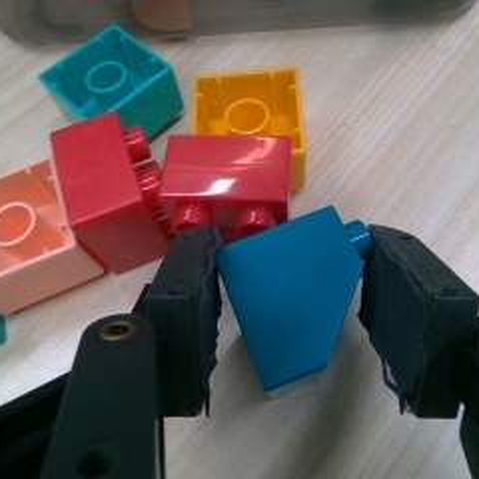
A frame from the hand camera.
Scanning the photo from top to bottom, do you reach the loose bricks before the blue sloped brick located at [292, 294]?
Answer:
yes
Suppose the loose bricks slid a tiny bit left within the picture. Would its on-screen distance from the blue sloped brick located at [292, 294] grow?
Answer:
yes
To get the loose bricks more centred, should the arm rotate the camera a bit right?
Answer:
no
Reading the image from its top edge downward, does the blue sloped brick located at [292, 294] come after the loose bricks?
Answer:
yes
